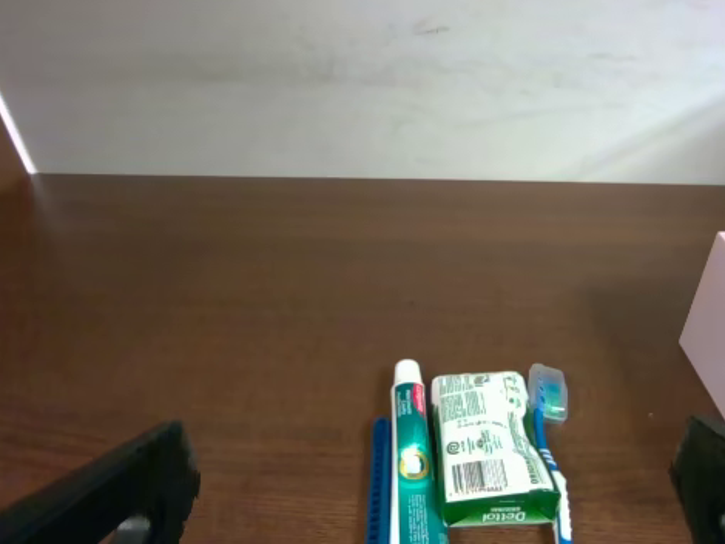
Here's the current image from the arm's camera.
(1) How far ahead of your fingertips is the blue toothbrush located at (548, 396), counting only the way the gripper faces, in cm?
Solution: Approx. 17.2 cm.
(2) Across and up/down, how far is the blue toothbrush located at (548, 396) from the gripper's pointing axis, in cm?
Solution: 6.8 cm to the right, 13.5 cm down.
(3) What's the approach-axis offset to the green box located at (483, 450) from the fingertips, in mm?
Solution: Approx. 114 mm.
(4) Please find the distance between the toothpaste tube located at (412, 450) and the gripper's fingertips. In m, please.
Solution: Approx. 0.183 m.
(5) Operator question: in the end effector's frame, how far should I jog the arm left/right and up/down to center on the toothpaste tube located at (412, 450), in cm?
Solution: 1.3 cm to the left, 13.2 cm down.
